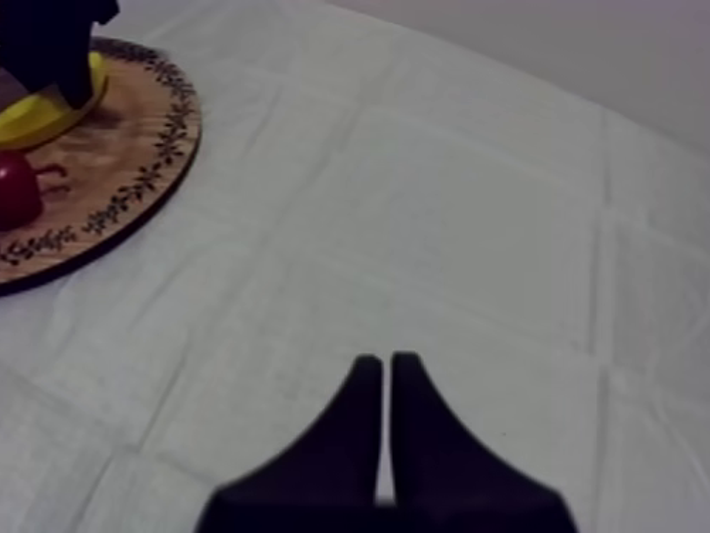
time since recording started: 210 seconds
Is the banana at 38,119 nearer the camera than the point at 275,399, or is it the reverse?
=> The point at 275,399
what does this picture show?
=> it shows a mostly empty white-covered table with a round wooden board holding a red item and a yellow item off to the left, seen from above a dark gripper.
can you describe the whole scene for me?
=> a table covered with a creased white cloth takes up most of the view, with a plain pale wall behind it. at the upper left there's a round wooden board holding a yellow curved item and a shiny red one with a stem, and something black is reaching in over the yellow one. dark gripper fingers poke in from the bottom edge.
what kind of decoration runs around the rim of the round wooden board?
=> it has a dark leafy vine pattern around the rim.
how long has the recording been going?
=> 210 seconds
What is the true 3D distance from the board at 128,155 to the banana at 38,119?
=> Around 88mm
